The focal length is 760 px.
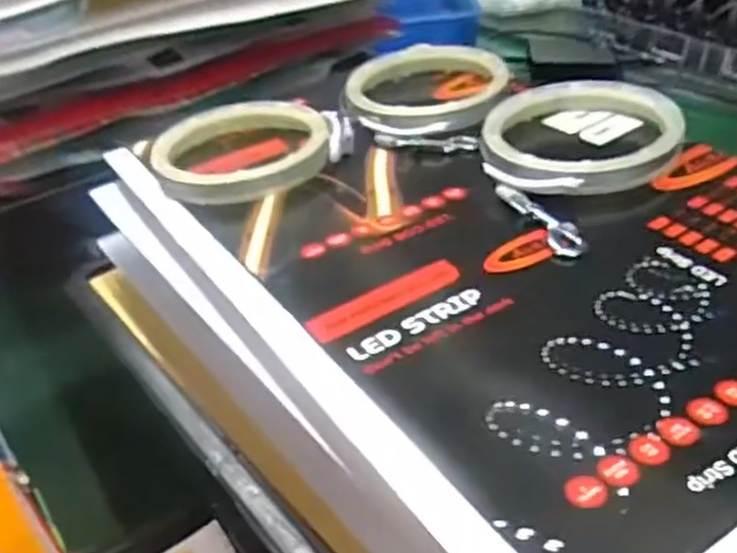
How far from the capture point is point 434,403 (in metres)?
0.329

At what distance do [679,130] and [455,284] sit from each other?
0.184 m

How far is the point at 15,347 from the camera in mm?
2042

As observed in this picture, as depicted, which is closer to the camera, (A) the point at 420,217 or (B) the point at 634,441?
(B) the point at 634,441

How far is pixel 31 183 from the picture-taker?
2.584 feet

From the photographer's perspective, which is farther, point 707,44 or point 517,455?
point 707,44

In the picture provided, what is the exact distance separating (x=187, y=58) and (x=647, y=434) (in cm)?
65.1

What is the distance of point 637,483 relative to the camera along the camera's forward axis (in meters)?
0.285

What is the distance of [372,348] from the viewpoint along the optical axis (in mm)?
364

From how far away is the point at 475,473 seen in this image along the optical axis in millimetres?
297

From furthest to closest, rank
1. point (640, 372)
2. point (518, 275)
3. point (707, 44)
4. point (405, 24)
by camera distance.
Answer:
1. point (405, 24)
2. point (707, 44)
3. point (518, 275)
4. point (640, 372)

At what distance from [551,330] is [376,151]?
21.9 cm

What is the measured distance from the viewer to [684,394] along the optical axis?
319mm

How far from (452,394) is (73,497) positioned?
1.333m

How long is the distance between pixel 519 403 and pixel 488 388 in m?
0.015

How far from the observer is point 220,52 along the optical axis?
81.6 centimetres

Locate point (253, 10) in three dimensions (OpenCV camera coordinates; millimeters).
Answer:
(-121, -280, 803)

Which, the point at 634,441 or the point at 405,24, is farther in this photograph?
the point at 405,24

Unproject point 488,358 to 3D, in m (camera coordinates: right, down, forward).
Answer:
(0.055, 0.038, 0.350)

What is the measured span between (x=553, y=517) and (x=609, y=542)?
0.021 m

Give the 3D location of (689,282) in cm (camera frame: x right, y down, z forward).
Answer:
(15.9, 0.3, 37.7)

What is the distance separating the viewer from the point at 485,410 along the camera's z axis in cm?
32.2

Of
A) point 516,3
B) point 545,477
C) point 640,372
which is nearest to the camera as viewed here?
point 545,477
